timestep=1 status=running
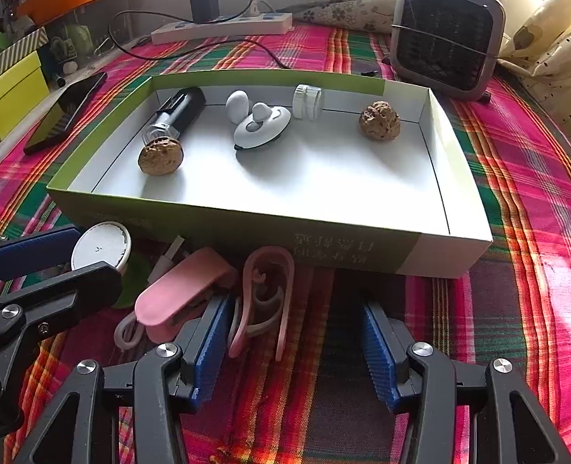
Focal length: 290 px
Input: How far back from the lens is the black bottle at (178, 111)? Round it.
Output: approximately 0.19 m
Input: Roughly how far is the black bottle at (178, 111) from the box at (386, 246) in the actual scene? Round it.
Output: approximately 0.17 m
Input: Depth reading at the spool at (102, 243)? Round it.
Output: approximately 0.11 m
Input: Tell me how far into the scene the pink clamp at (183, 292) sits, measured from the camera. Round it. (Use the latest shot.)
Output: approximately 0.11 m
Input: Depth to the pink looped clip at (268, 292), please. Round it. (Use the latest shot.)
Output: approximately 0.12 m
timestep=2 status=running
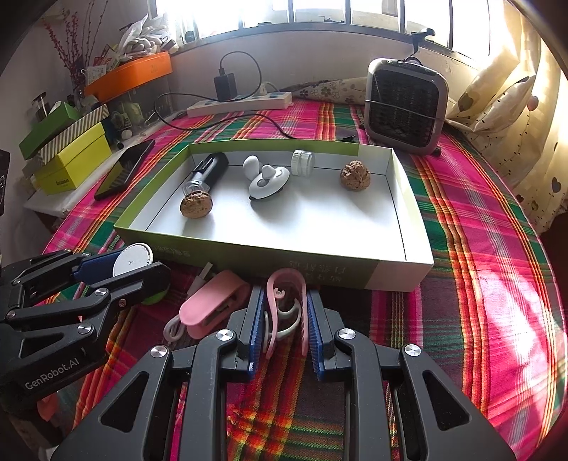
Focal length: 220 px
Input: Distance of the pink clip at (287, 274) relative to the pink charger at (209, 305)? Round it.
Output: approximately 0.05 m
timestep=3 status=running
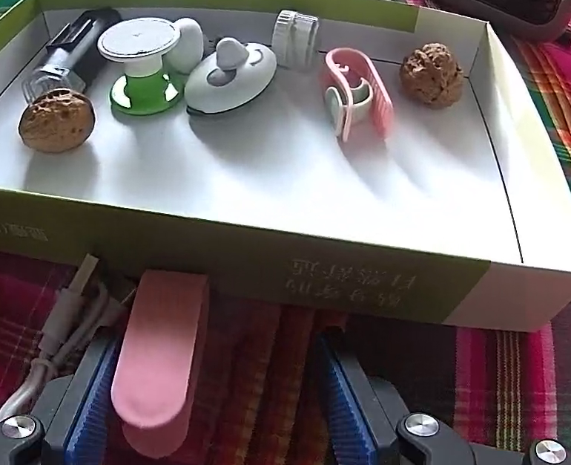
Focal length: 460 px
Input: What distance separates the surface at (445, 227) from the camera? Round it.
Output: approximately 0.16 m
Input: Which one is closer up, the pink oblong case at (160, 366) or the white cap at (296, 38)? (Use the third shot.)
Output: the pink oblong case
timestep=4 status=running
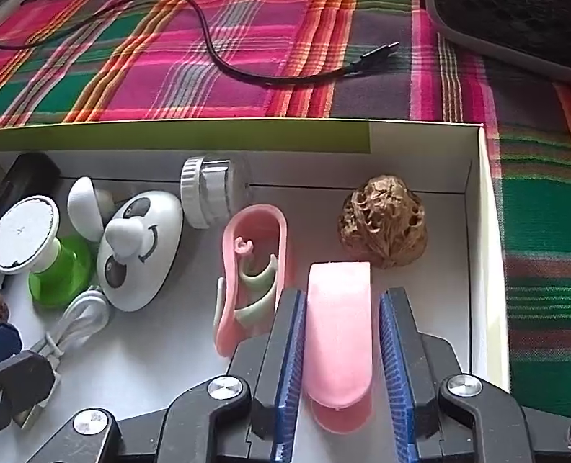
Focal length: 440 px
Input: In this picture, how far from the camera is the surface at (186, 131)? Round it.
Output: approximately 0.16 m
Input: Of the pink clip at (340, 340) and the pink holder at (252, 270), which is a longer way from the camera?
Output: the pink holder
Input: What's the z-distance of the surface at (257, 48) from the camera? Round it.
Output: approximately 0.24 m
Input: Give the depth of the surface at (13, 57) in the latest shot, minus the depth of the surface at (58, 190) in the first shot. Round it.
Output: 0.19 m
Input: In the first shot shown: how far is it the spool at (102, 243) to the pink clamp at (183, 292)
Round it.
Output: approximately 0.05 m
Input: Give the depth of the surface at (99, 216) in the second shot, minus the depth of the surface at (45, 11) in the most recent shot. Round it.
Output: -0.15 m
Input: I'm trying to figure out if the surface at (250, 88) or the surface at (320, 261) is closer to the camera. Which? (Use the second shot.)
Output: the surface at (320, 261)
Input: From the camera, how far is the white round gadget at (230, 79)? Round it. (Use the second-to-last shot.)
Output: approximately 0.17 m
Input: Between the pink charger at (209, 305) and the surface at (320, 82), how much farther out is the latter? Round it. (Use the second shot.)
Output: approximately 0.32 m
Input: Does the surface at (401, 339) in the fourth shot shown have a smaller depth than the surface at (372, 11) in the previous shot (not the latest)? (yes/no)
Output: yes
